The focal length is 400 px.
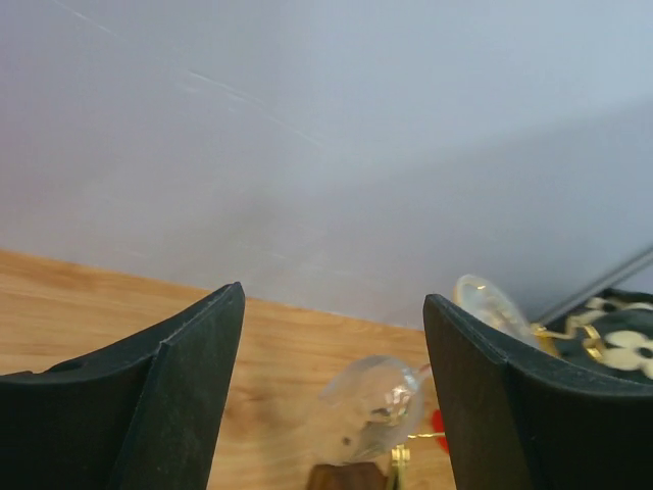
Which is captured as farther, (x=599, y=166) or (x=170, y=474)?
(x=599, y=166)

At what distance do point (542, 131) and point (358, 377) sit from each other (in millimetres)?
360

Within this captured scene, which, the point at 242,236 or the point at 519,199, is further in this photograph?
the point at 519,199

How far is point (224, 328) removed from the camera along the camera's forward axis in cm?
12.9

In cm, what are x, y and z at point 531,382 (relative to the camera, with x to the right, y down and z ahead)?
(3.5, 2.3, 6.9)

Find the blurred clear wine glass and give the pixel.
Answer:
(374, 409)

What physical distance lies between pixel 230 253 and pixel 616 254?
73.8 cm

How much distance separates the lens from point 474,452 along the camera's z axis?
95 mm

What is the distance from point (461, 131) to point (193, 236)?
30.2 cm

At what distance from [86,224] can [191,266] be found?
4.61 inches

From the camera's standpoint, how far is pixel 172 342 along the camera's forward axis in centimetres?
9.0

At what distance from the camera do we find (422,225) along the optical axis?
0.519 meters

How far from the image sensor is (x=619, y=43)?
1.284ft

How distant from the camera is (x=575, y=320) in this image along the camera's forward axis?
76.8 cm

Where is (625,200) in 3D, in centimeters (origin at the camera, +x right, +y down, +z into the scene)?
(46.5, -7.6, 62.4)

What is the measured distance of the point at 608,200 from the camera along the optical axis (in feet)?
1.999

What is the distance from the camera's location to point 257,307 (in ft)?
1.721

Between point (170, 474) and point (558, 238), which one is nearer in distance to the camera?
point (170, 474)
